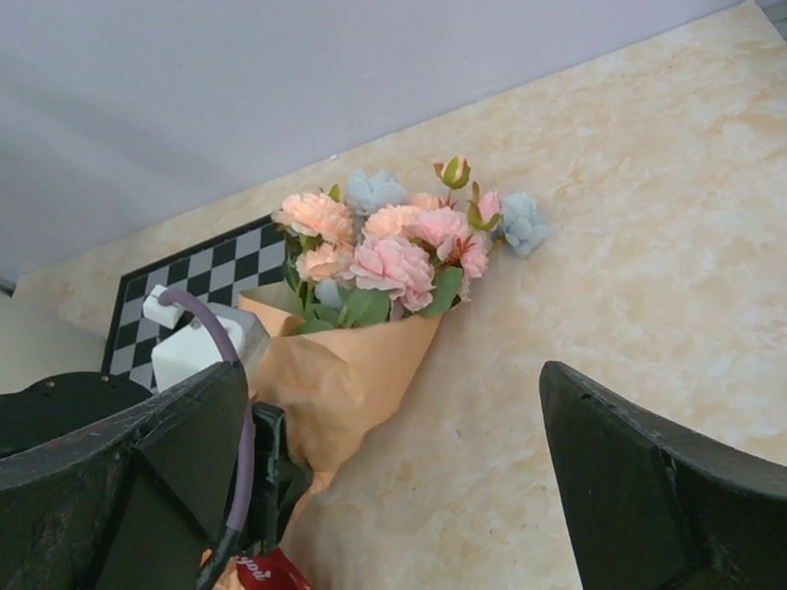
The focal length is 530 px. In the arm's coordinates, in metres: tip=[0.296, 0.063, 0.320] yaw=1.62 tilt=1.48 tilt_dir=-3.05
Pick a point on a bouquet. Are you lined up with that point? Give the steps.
Bouquet: pixel (389, 248)
Spot straight below the gripper: (565, 547)
Error right in the picture ≈ -0.077 m
Error up in the picture ≈ 0.193 m
Picture right, in the arm's axes = (cos(yaw), sin(yaw)) = (cos(1.62), sin(1.62)) = (-0.049, 0.999)
Picture up, in the arm's axes = (-sin(yaw), cos(yaw)) = (-0.999, -0.049)
Move = error right × picture right + error up × picture up = -0.077 × (-0.049, 0.999) + 0.193 × (-0.999, -0.049) = (-0.189, -0.086) m
Target = tip + move = (0.296, 0.063) + (-0.189, -0.086) = (0.107, -0.023) m
Distance to move = √((-0.189)² + (-0.086)²) = 0.208 m
Lined up (within 0.02 m)? 0.208 ≥ 0.02, so no
